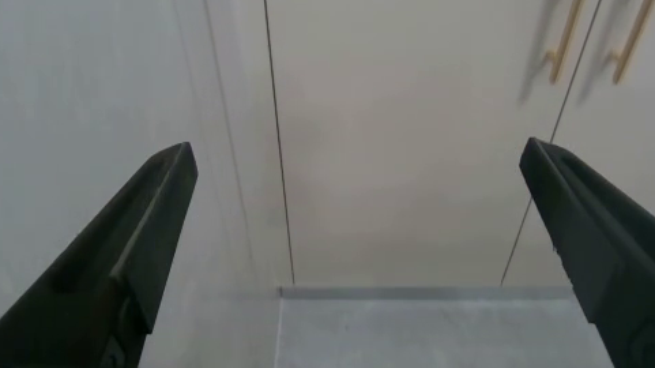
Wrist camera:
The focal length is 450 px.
Compare the white double cabinet doors near (440, 101) with pixel (478, 303): which one is closer to the camera?
(a) pixel (478, 303)
(b) the white double cabinet doors near (440, 101)

b

Range to pixel (454, 301)?
(a) 92.8 cm
(b) 56.0 cm

a

What's the z-distance of pixel (161, 353) from the camera?
(a) 66.9 cm
(b) 32.8 cm

b

Let me know the depth of pixel (621, 179).
(a) 11.7 cm
(b) 68.3 cm
(c) 21.1 cm
(d) 37.9 cm

b

What distance separates pixel (240, 248) from the camera?
(a) 53.6 cm
(b) 75.2 cm
(c) 105.4 cm
(d) 38.3 cm

a

What's the distance from my viewpoint to pixel (429, 40)?
(a) 53.1 cm
(b) 201.2 cm
(c) 27.3 cm
(d) 103.4 cm

a

Estimate the distance from the camera to pixel (288, 181).
(a) 395.8 cm
(b) 218.3 cm
(c) 66.4 cm
(d) 120.4 cm

c

